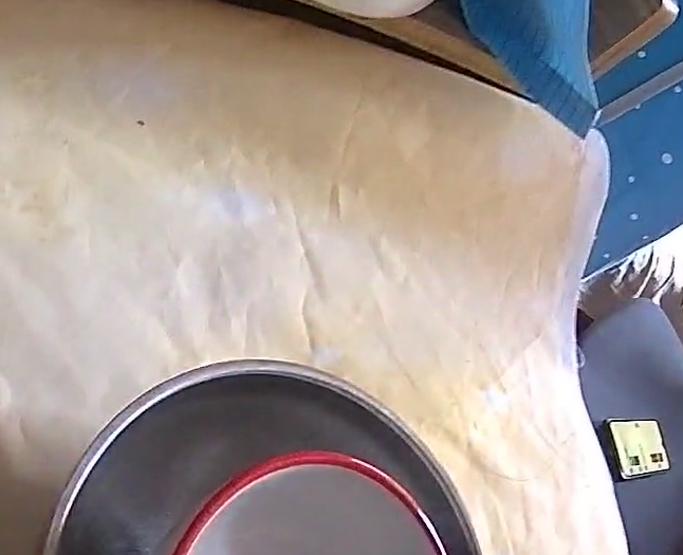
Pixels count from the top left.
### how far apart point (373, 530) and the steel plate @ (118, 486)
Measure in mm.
Approximately 60mm

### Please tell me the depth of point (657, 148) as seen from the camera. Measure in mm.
Approximately 481mm

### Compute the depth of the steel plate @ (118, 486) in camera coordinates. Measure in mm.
Approximately 142mm

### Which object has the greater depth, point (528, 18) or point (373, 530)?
Point (528, 18)

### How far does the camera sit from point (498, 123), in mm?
Approximately 329mm

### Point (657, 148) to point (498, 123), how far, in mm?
Approximately 206mm

